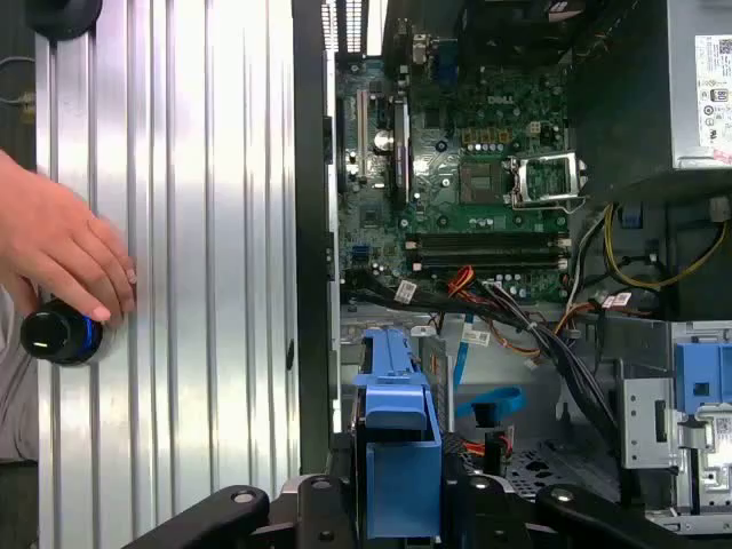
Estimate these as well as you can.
### What distance is the spot at (550,285) from the camera at in m? Digits only.
0.448

### Let me know the depth of the spot at (679,448). Answer in m. Digits only.
0.304

### Check: the blue-ringed knob at (52,334) nearer than 0.3 meters to camera? True or false?
False

